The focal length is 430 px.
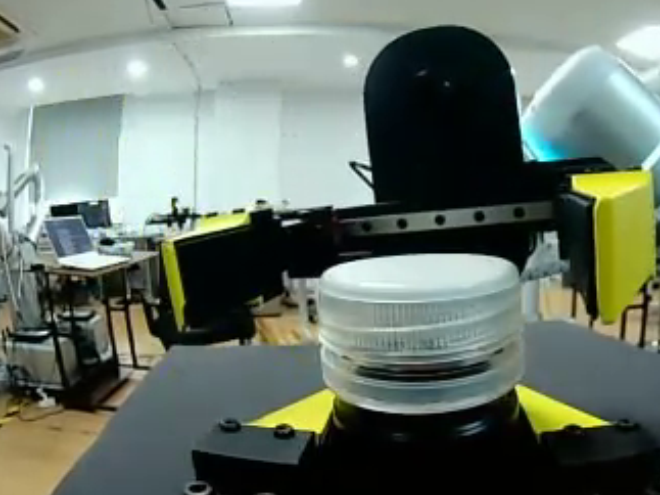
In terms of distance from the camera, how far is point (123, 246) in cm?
219.1

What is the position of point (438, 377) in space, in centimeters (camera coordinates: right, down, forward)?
(1.9, 2.4, 7.4)

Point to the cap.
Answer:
[423,332]

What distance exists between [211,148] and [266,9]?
1862 millimetres

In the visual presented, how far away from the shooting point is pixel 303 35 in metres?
3.16

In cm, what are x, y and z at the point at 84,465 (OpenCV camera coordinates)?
(-22.9, 19.2, 30.7)

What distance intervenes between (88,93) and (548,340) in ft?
16.45

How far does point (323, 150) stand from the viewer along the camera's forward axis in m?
4.43

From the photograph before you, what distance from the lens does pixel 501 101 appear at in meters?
0.16

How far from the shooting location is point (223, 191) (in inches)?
171.28

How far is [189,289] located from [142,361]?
2973 mm

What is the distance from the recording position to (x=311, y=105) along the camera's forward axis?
172.95 inches

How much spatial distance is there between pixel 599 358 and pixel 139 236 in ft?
13.39

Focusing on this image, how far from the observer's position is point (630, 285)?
2.46 inches

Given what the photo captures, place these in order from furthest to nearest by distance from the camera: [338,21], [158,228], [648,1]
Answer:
[158,228] > [338,21] > [648,1]

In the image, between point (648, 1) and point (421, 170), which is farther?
point (648, 1)

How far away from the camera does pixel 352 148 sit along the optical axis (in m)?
4.46

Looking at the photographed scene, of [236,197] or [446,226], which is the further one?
[236,197]
